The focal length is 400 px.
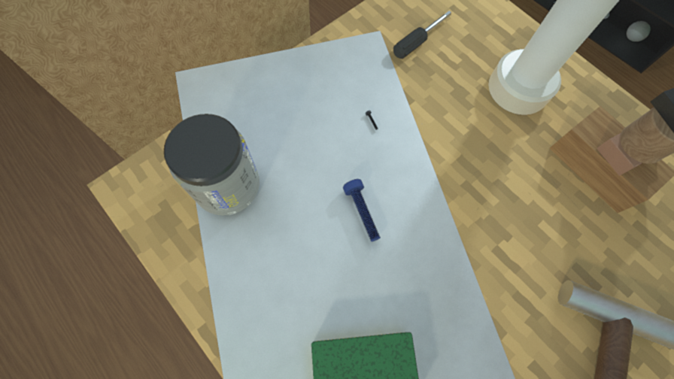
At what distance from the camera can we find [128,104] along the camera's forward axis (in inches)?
34.26

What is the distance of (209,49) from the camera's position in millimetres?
912

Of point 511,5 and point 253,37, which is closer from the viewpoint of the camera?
point 511,5

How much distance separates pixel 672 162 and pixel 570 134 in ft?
0.489

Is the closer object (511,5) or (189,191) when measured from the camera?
(189,191)

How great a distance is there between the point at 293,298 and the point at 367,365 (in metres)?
0.099

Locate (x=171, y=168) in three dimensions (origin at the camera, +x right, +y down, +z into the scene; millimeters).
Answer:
(-145, -18, 349)

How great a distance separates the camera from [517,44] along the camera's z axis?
0.531 m

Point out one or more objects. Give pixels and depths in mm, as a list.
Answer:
- cylinder (648, 138): 371 mm
- jar (212, 163): 351 mm
- screwdriver (416, 38): 504 mm
- bolt (361, 207): 428 mm

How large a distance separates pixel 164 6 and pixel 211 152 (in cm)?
55.0

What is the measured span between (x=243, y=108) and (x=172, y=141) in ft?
0.470

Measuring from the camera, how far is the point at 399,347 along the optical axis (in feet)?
1.190

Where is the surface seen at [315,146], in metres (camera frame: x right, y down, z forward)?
(-0.025, -0.051, 0.470)

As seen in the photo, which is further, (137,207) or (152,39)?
(152,39)

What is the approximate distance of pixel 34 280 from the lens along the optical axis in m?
1.093

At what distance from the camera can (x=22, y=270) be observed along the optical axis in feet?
3.616

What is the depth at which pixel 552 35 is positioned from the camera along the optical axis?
396 millimetres

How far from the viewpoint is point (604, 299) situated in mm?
390
